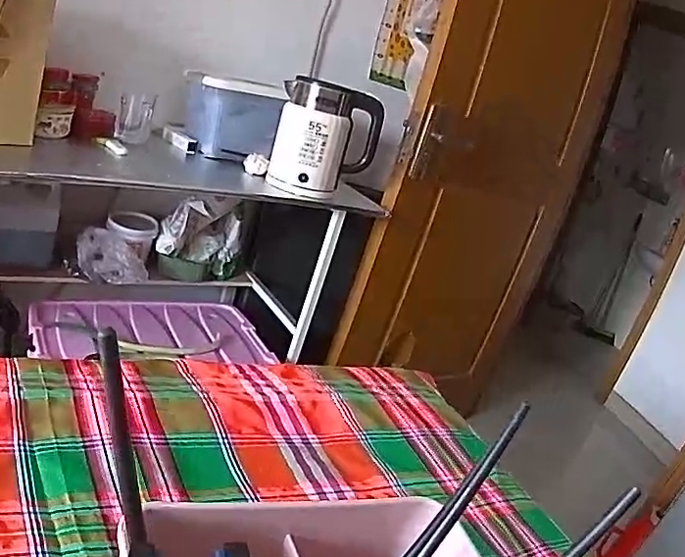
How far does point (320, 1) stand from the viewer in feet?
5.010

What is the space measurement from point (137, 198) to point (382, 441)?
1.133m

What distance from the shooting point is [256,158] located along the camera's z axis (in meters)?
1.270

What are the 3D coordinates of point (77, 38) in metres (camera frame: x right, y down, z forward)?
(-0.571, -0.590, 1.240)

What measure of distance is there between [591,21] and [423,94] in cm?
69.9

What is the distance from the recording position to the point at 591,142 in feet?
5.933

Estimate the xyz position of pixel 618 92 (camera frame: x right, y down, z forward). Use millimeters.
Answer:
(1667, -1144, 3190)

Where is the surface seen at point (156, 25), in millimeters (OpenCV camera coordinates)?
(-407, -633, 1329)

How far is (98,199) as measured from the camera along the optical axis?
1.398 meters

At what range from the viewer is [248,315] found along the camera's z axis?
1.586m

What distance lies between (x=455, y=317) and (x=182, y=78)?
99.0 centimetres

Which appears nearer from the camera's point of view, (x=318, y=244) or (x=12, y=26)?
(x=12, y=26)

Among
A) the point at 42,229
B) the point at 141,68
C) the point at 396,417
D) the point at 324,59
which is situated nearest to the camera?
the point at 396,417

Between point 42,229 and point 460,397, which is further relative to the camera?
point 460,397

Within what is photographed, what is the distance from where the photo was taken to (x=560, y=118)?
1638 mm

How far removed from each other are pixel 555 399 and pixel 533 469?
709mm

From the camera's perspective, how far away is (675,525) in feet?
3.084

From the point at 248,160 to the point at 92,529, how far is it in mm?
1031

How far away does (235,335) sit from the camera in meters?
1.404

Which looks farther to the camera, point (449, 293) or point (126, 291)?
point (449, 293)

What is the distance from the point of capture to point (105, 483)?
365 millimetres

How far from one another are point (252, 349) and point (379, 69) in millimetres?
925

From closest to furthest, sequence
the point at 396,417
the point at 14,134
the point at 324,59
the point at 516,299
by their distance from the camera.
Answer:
1. the point at 396,417
2. the point at 14,134
3. the point at 324,59
4. the point at 516,299
